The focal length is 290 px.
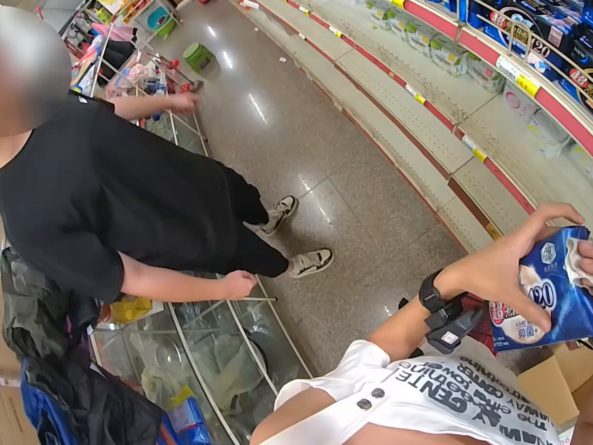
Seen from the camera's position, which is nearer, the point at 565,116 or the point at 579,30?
the point at 579,30

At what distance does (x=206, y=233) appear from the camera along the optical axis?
0.73 metres

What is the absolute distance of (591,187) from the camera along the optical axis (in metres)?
0.41

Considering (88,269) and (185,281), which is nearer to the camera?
(88,269)

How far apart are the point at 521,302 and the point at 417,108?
0.96m

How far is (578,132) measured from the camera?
0.23 m

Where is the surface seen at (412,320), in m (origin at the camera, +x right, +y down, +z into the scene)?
(0.134, 0.119, 0.314)

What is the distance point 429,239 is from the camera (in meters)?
1.31

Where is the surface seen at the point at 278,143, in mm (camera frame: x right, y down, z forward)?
(-128, -517, 1884)

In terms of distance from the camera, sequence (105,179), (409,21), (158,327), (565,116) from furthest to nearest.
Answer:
(158,327) > (409,21) > (105,179) > (565,116)

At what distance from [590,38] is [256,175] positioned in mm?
1779

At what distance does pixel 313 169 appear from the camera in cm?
172.8

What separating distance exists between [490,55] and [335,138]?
1.44 metres

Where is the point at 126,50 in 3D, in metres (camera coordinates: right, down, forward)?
(-1.539, -1.395, 1.863)

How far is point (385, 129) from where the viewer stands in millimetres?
1321

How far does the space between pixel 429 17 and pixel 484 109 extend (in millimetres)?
317

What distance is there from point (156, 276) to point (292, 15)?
1.63 m

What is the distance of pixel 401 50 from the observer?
0.71m

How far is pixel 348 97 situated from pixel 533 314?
1507 millimetres

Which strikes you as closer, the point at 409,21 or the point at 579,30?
the point at 579,30

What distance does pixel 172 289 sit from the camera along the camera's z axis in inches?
25.28

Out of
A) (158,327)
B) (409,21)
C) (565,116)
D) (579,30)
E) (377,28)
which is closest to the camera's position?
(579,30)

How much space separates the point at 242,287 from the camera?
81.1 centimetres
